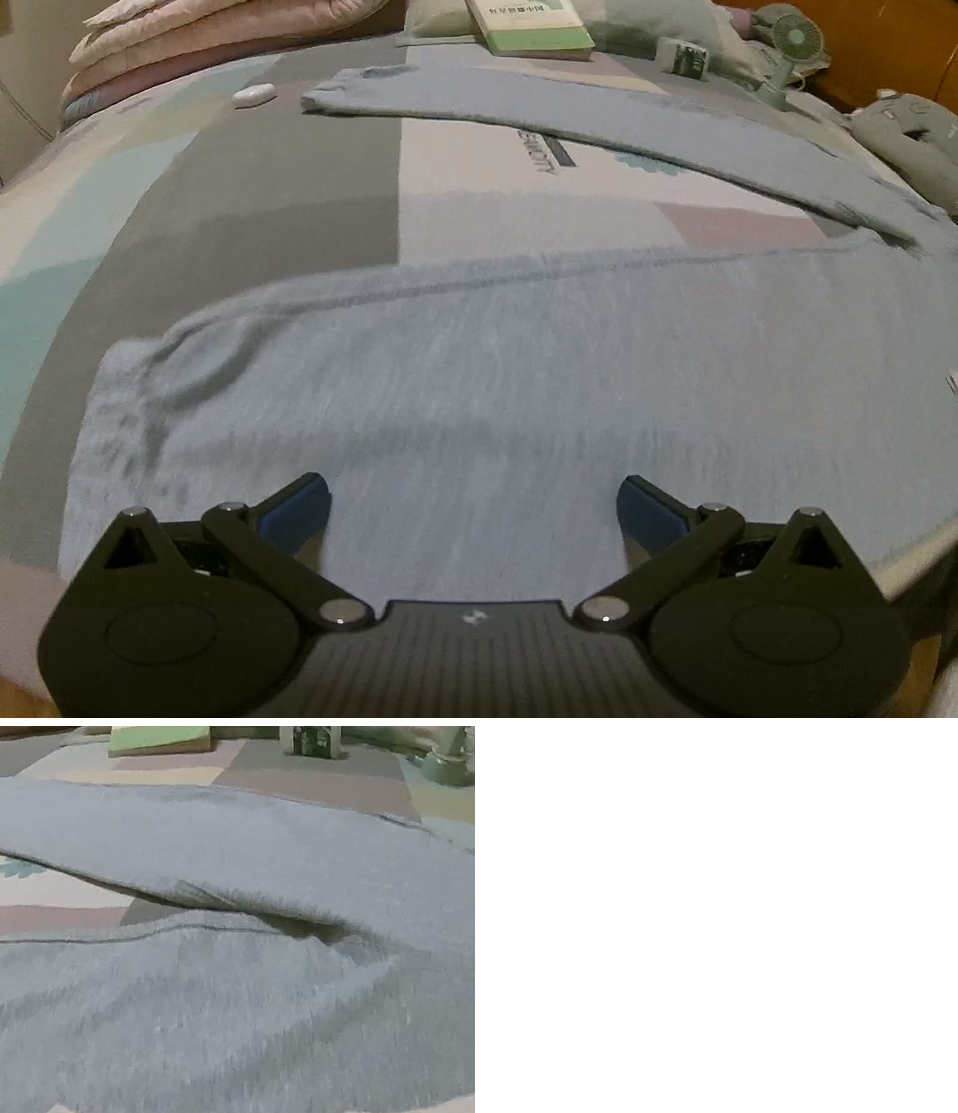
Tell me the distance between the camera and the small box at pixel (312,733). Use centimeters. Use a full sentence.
Measured from the camera, the small box at pixel (312,733) is 68 cm away.
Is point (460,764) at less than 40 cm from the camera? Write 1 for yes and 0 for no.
0
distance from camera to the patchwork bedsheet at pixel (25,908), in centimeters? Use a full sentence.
The camera depth at the patchwork bedsheet at pixel (25,908) is 38 cm.
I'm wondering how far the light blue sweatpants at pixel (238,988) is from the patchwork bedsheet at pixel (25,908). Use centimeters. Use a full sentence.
The segment joining the patchwork bedsheet at pixel (25,908) and the light blue sweatpants at pixel (238,988) has a length of 20 cm.
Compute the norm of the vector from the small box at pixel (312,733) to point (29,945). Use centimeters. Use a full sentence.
Point (29,945) lies at a distance from the small box at pixel (312,733) of about 52 cm.
